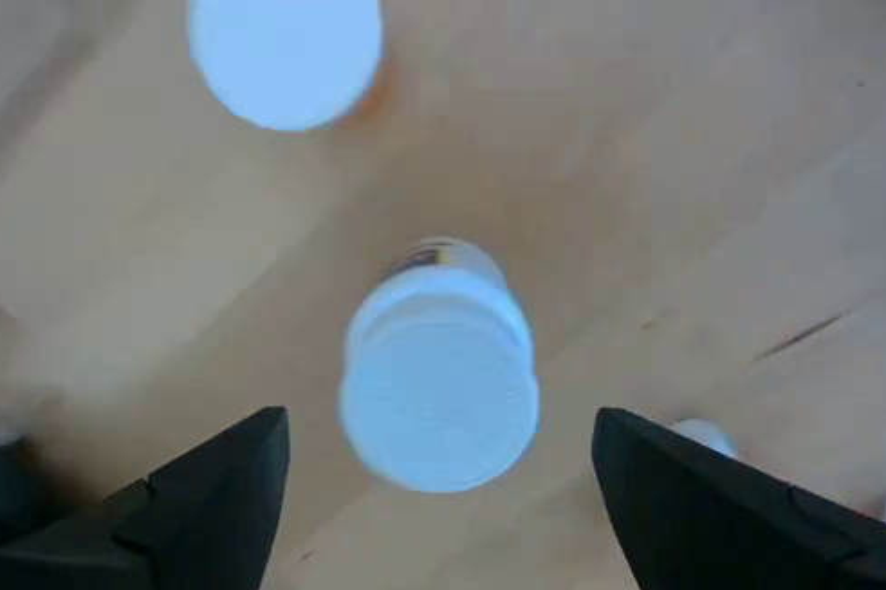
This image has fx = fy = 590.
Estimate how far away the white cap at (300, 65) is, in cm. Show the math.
Real span: about 4.3 cm
Edges: (195, 65), (376, 65)
Apparent span = 376 - 195 = 181 px
Distance = focal length * real span / apparent span = 590 * 4.3 / 181 = 14.0 cm
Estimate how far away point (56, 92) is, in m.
0.21
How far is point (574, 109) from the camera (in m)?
0.20
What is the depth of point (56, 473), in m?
0.26
